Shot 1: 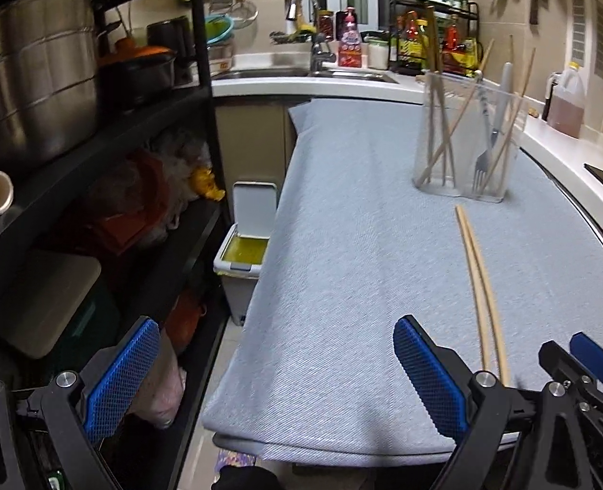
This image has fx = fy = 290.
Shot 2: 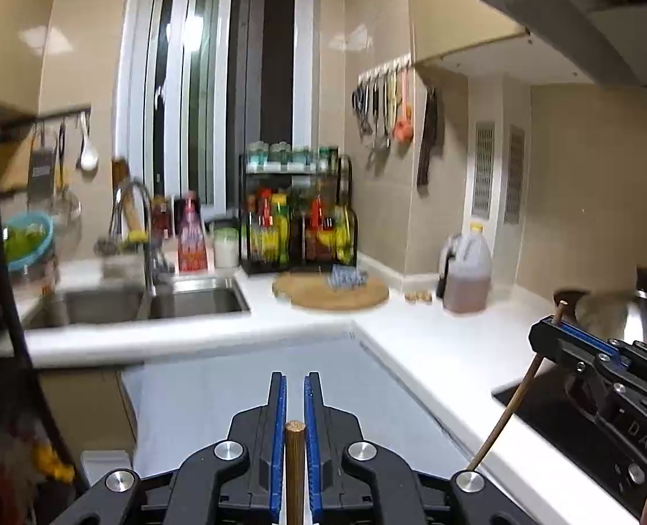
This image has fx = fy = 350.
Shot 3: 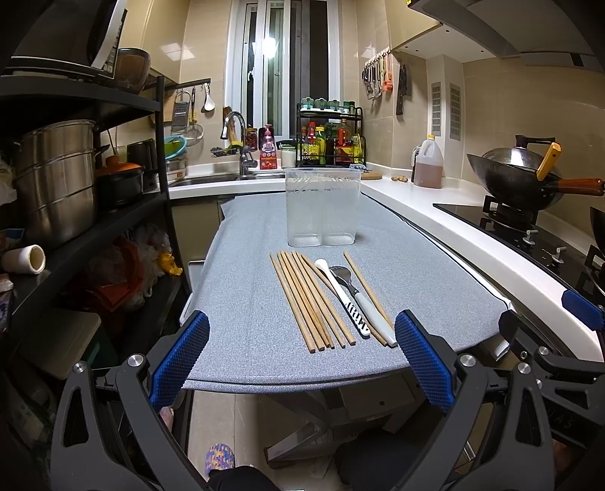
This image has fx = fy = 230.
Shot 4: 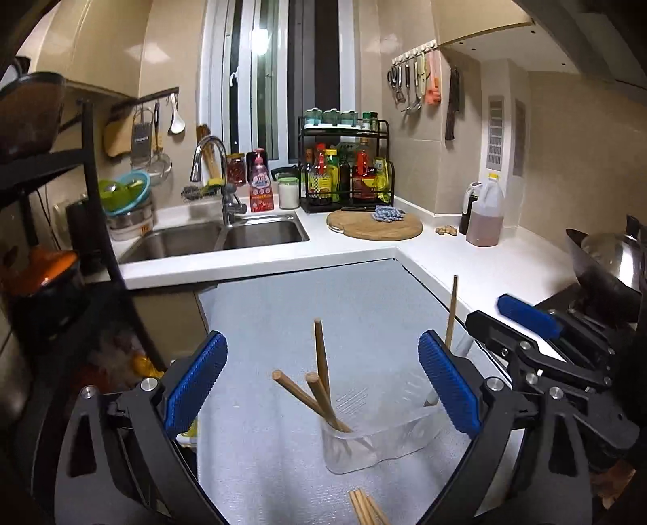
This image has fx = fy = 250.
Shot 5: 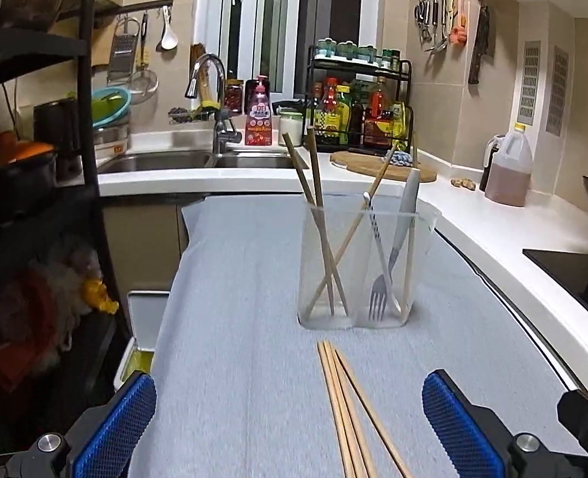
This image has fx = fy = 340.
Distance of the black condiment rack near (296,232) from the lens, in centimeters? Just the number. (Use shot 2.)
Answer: 123.5
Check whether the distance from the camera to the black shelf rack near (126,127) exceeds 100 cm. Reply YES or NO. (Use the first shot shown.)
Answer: NO
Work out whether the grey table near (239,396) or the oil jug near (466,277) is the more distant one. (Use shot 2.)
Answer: oil jug
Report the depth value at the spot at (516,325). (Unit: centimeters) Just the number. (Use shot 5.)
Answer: 39.9
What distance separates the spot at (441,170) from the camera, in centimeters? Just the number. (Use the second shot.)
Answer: 97.5
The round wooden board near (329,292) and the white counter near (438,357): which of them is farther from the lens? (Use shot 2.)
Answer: round wooden board
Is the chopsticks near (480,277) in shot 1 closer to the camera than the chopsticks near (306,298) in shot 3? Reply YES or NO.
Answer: YES
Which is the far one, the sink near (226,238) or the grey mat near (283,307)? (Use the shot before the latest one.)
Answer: sink
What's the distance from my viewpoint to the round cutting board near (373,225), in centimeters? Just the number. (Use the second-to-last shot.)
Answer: 81.2
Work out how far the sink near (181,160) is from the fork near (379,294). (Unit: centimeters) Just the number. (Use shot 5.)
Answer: 93.8
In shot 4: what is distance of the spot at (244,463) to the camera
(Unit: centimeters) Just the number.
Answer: 22.6
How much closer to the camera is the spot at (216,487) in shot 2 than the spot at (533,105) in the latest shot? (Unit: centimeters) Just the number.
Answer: 73.2
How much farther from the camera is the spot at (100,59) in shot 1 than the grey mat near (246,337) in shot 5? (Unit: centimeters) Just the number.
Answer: 7.8
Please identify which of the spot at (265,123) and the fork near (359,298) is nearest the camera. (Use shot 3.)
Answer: fork near (359,298)
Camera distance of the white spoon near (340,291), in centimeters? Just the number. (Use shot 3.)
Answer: 31.6
